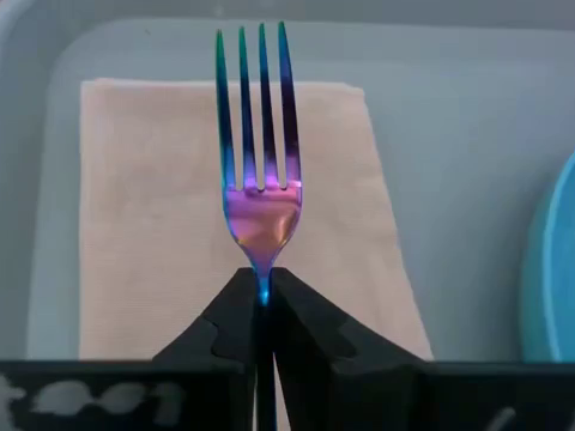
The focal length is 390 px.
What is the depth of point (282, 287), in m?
0.09
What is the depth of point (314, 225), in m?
0.15
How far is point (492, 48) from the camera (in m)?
0.21
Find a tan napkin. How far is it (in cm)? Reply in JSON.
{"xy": [161, 255], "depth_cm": 14.3}
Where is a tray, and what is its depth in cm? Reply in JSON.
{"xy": [483, 73], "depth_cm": 20.3}
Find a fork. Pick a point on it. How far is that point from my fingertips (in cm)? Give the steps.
Where the fingertips would meet: at (267, 287), depth ≈ 11.0 cm
Fork: at (261, 205), depth ≈ 10.5 cm
Ahead = object depth - fingertip depth = 10.5 - 11.0 = -0.5 cm
Right of the fingertips ≈ -0.2 cm
Down from the fingertips ≈ -2.3 cm
Straight-line distance = √(ahead² + right² + down²) = √((-0.5)² + (-0.2)² + (-2.3)²) = 2.4 cm
